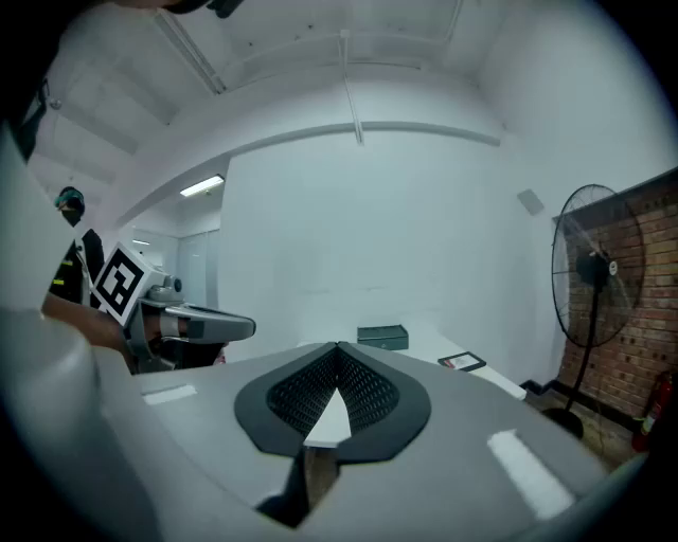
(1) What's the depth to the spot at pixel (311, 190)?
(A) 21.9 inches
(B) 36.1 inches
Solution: B
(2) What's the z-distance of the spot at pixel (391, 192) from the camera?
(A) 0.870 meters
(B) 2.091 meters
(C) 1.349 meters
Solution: A
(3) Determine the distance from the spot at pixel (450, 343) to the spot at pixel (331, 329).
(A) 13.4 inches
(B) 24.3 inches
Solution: B
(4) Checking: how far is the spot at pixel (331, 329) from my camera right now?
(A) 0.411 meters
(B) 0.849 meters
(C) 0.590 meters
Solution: B
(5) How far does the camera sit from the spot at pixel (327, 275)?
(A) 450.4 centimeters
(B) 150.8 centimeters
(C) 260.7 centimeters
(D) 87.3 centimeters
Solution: D
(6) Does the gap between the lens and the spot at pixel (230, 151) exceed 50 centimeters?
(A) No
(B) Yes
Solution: B
